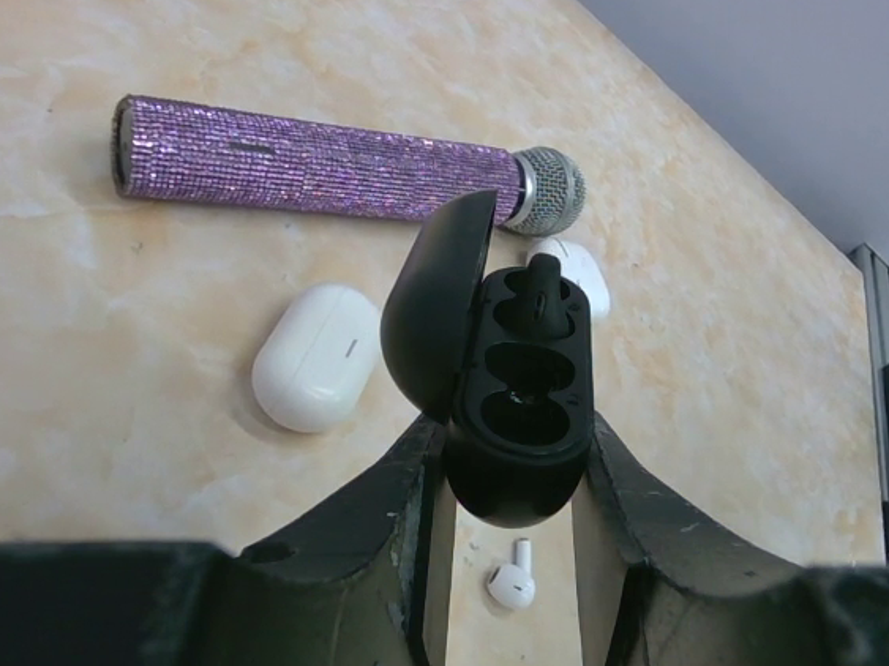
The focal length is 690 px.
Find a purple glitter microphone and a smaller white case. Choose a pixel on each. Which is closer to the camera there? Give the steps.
Purple glitter microphone: pixel (201, 153), depth ≈ 25.6 cm
Smaller white case: pixel (586, 267), depth ≈ 38.3 cm
Depths: 25.6 < 38.3
Closer: purple glitter microphone
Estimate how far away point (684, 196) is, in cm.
57.0
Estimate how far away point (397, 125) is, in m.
0.392
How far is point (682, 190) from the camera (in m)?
0.572
